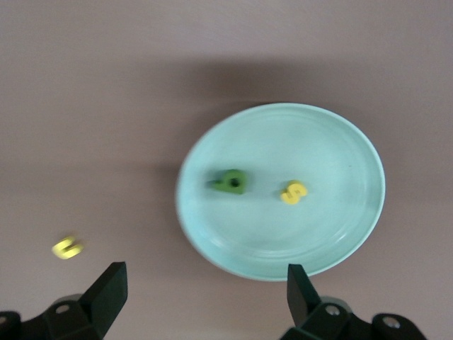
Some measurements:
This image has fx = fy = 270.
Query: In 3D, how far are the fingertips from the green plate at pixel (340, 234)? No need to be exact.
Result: 0.18 m
